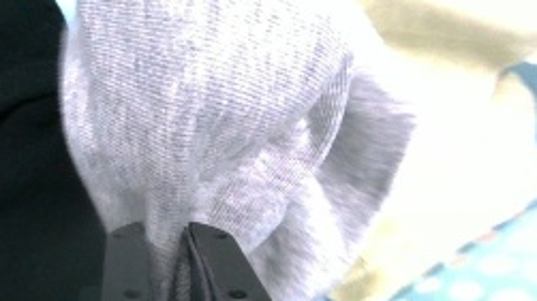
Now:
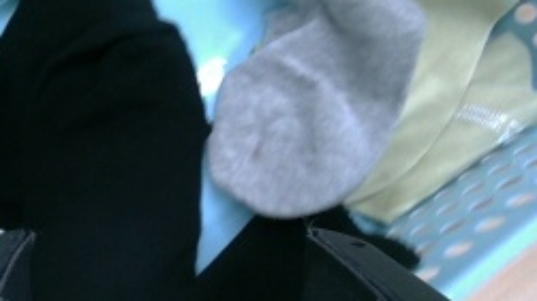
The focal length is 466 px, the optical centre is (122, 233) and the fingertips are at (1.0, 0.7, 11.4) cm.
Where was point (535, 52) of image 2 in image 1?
out of view
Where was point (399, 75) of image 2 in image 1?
[384, 163]
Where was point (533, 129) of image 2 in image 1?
out of view
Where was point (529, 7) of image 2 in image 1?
out of view
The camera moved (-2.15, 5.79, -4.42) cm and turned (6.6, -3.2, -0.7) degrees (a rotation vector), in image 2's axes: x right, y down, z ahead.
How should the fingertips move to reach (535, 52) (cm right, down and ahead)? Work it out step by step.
Match in image 1: out of view, so can't triangulate
Depth ≈ 22.5 cm
Right of the camera ≈ 20.2 cm
Down from the camera ≈ -8.8 cm
Offset = (right, down, depth) - fingertips = (20.2, -8.8, 22.5) - (1.0, 0.7, 11.4) = (19.2, -9.5, 11.1) cm
Would closing now pinch that exact spot? no
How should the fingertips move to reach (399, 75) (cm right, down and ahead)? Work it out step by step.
Match in image 1: (384, 163)
Lens distortion: small
Corrected for the turn = (384, 163) rotated by (-6.6, 3.2, 0.7) degrees = (417, 219)
Parallax in y = 219 - 75 = 144 px
Pixels from centre = 219 - 233 = -14 px
Depth = (focal length · move down - pixels from centre · move ahead) / parallax = (466 · 5.79 - (-14) · (-4.42)) / 144 = (2698.14 - 61.88) / 144 = 2636.26 / 144 = 18.3 cm
Right of the camera ≈ 11.0 cm
Down from the camera ≈ -6.3 cm
Offset = (right, down, depth) - fingertips = (11.0, -6.3, 18.3) - (1.0, 0.7, 11.4) = (10.0, -7.0, 6.9) cm
Would closing now pinch that exact spot? no
